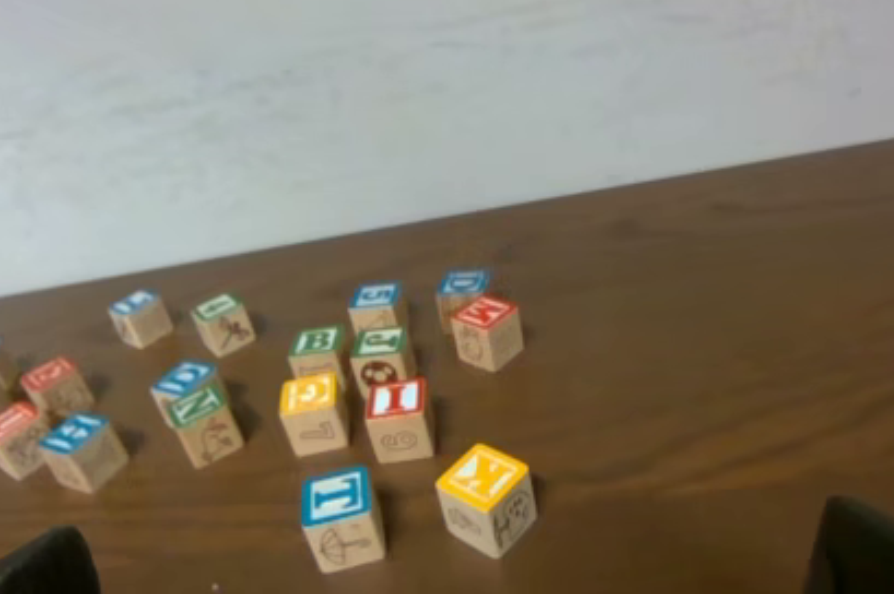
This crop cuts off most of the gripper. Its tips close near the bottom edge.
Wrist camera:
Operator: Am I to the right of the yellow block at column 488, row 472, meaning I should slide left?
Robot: No.
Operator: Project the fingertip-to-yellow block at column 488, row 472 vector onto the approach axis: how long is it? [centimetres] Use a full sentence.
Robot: Along the gripper's pointing direction, the yellow block at column 488, row 472 lies ahead of the fingertips by 17.8 centimeters.
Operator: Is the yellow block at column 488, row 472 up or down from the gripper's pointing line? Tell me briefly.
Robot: It's down in the gripper's frame.
